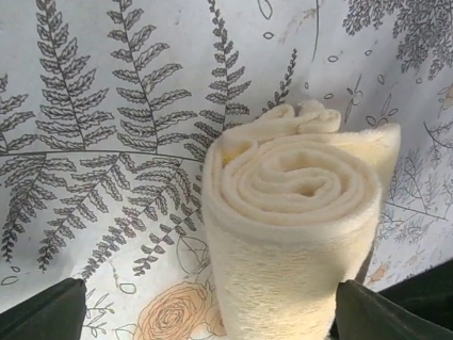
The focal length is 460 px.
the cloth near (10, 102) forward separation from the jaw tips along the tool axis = 1.5 centimetres
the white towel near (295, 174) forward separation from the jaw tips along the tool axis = 2.6 centimetres
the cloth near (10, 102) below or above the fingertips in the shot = above
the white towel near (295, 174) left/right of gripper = right
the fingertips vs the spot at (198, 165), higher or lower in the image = lower
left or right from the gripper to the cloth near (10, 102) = left
